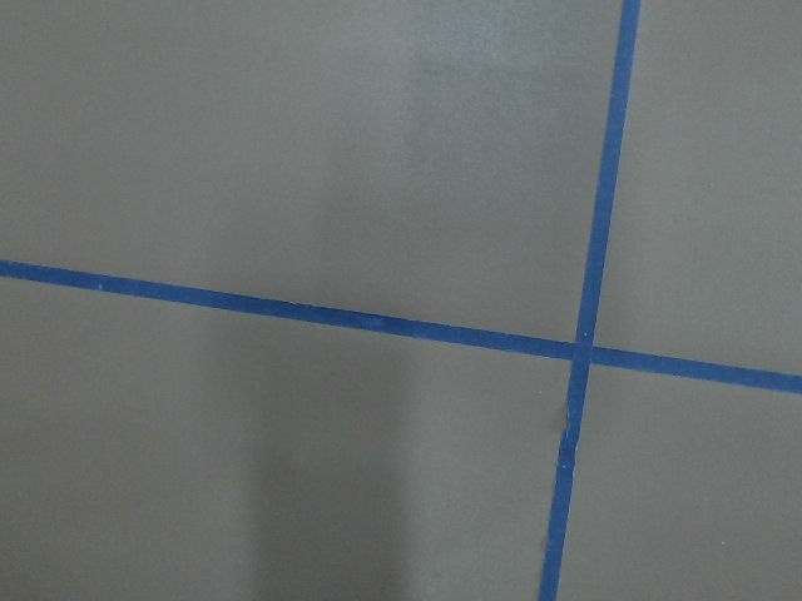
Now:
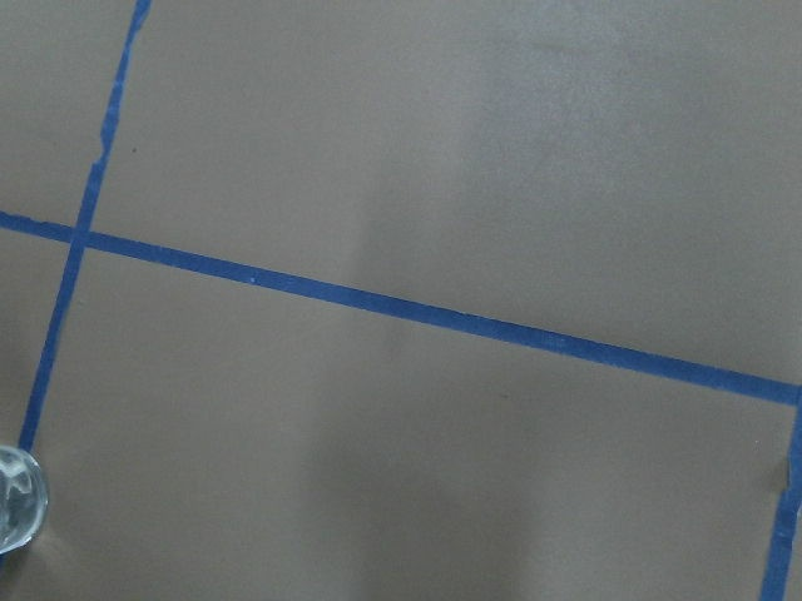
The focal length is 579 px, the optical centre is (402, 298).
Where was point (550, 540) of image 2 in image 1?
[380, 491]
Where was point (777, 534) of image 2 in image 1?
[561, 466]
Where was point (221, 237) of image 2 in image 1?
[67, 248]
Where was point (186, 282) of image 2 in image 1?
[37, 293]
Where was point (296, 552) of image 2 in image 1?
[162, 528]
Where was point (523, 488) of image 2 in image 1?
[355, 451]
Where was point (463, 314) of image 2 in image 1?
[294, 304]
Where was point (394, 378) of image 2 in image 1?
[237, 366]
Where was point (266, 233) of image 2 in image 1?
[110, 242]
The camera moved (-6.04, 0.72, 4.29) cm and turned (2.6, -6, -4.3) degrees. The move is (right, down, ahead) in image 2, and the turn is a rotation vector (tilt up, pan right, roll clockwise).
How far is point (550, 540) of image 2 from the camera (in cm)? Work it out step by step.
Same point in image 1: (380, 491)
Lens distortion: small
Without the rotation = (380, 491) rotated by (-2.6, 6, 4.3) degrees = (425, 521)
Parallax in x = 425 - 550 = -125 px
Pixels from centre = 425 - 402 = 23 px
Depth = (focal length * move right - pixels from centre * move ahead) / parallax = (579 * (-6.04) - 23 * 4.29) / (-125) = (-3497.16 - 98.67) / (-125) = -3595.83 / (-125) = 28.8 cm
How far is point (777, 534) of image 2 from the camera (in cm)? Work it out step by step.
Same point in image 1: (561, 466)
Lens distortion: small
Without the rotation = (561, 466) rotated by (-2.6, 6, 4.3) degrees = (616, 516)
Parallax in x = 616 - 777 = -161 px
Pixels from centre = 616 - 402 = 214 px
Depth = (focal length * move right - pixels from centre * move ahead) / parallax = (579 * (-6.04) - 214 * 4.29) / (-161) = (-3497.16 - 918.06) / (-161) = -4415.22 / (-161) = 27.4 cm
